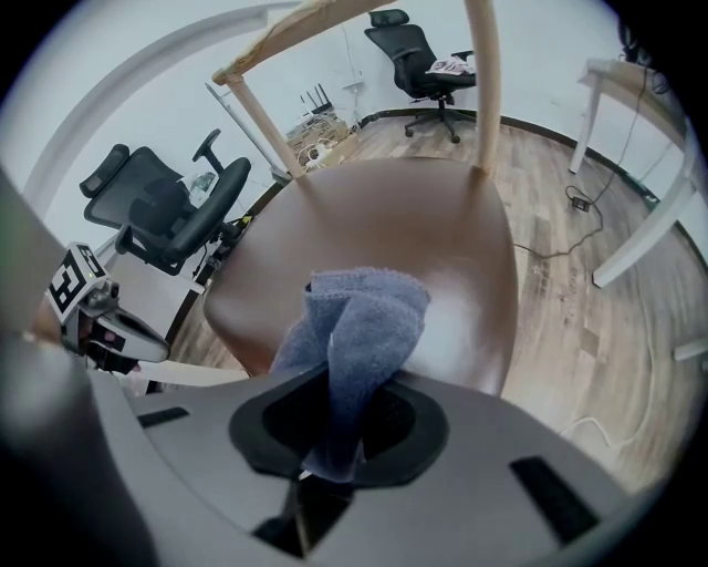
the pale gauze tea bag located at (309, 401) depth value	No pale gauze tea bag in this image
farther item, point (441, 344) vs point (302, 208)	Point (302, 208)
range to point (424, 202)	16.2 cm
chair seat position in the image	(422, 233)
